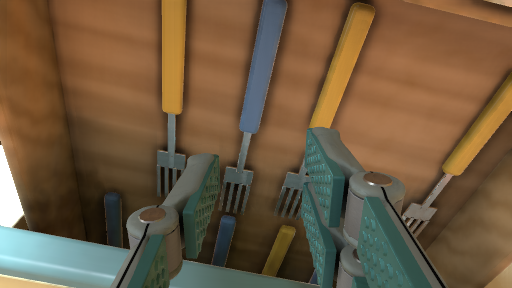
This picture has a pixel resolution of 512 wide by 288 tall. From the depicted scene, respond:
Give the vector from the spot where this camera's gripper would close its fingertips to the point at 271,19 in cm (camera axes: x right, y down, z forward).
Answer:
(0.7, -9.6, 6.7)

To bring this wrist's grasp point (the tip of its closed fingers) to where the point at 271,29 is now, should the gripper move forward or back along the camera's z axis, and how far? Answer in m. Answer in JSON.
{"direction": "forward", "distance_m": 0.070}

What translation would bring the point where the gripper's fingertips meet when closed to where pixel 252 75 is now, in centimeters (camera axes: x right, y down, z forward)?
(-0.5, -6.6, 8.9)

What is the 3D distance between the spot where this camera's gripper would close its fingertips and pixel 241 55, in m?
0.121

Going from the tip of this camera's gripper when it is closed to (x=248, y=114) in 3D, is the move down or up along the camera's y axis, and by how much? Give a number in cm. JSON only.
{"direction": "up", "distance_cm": 4.1}

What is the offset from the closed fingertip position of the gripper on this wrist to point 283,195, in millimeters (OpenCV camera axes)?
(22, 26, 153)

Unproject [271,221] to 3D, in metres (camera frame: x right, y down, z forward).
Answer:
(0.015, 0.076, 0.312)

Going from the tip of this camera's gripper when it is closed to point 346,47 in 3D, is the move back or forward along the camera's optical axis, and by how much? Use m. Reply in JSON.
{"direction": "forward", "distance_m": 0.073}

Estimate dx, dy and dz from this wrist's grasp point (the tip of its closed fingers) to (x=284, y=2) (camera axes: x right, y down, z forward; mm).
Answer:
(15, -104, 62)

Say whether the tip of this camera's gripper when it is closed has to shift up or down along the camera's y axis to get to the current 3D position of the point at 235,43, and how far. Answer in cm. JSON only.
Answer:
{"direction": "up", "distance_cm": 8.7}

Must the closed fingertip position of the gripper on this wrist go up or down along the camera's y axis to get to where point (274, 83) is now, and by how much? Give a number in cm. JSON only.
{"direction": "up", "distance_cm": 6.3}

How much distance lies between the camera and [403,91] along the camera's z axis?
0.739ft

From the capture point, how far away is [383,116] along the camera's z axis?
0.780 ft

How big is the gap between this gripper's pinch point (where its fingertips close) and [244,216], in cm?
18.9

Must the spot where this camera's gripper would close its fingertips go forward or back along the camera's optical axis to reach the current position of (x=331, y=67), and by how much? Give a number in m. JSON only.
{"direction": "forward", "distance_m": 0.083}

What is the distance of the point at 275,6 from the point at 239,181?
146 millimetres

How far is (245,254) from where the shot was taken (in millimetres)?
345

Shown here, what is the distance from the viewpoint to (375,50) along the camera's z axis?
21.1 cm
